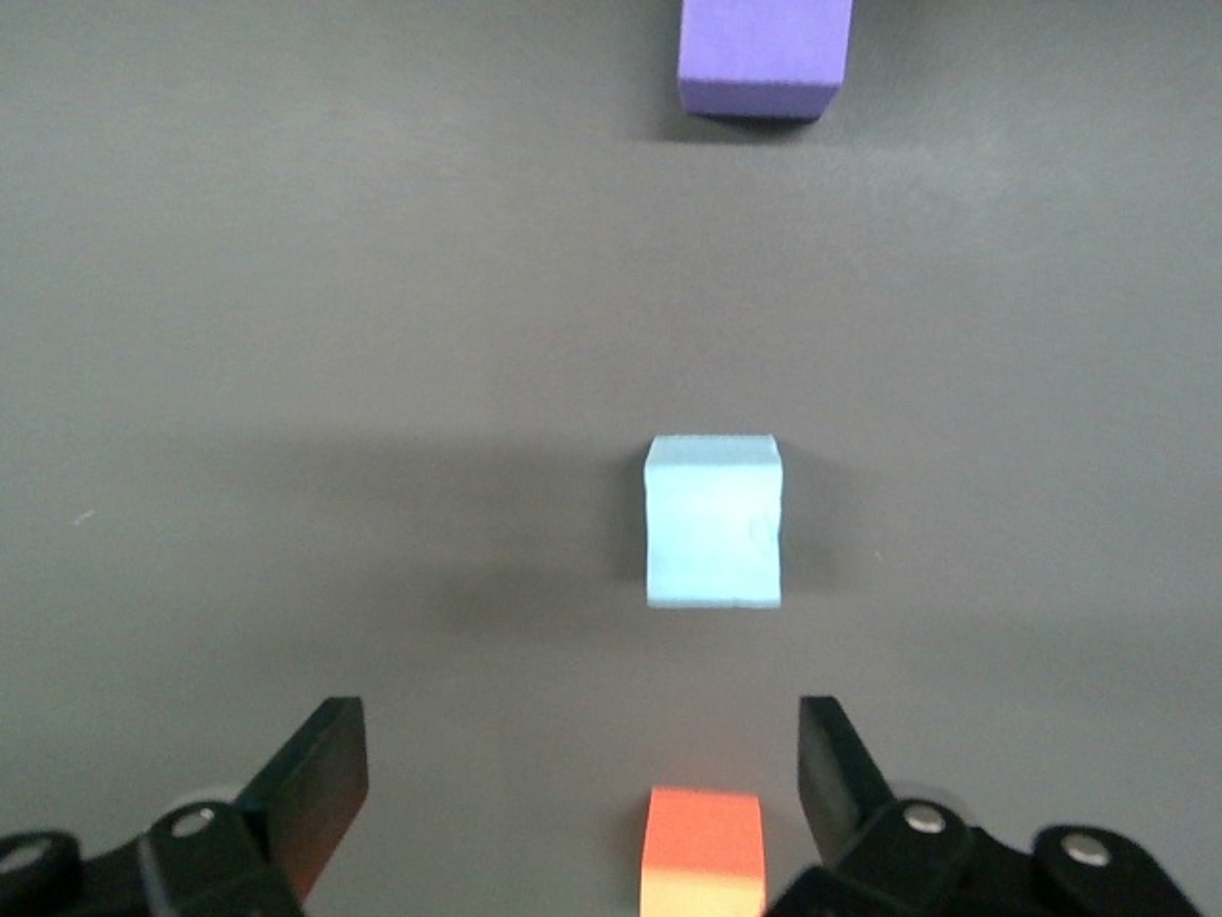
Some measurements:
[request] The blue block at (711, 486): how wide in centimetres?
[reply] roughly 5.6 cm
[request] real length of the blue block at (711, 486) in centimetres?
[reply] Around 8.1 cm long.
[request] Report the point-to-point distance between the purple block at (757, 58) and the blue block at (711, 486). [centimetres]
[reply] The distance is about 16.7 cm.
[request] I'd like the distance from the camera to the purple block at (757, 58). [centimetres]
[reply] Approximately 27.6 cm.
